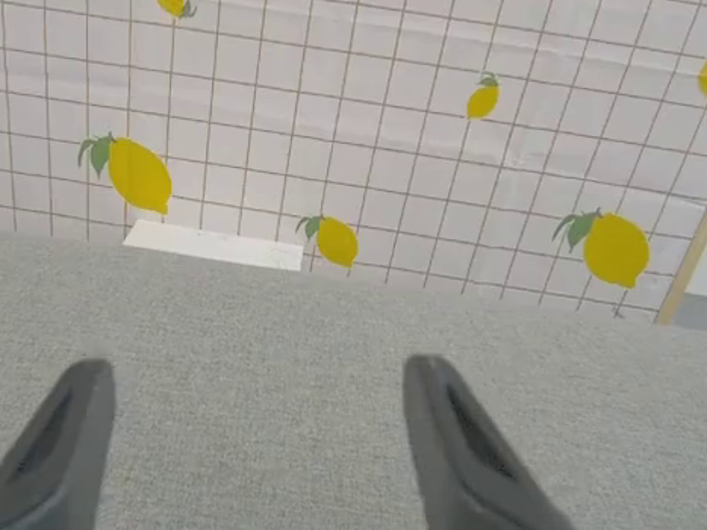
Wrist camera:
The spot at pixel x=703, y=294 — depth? around 122 cm
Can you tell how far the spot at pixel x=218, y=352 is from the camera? around 34 cm
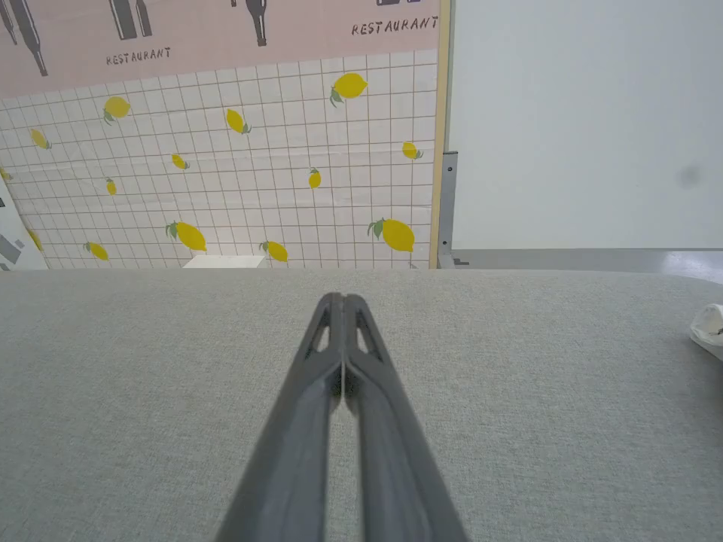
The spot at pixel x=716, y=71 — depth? around 88 cm
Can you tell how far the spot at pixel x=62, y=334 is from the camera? around 35 cm
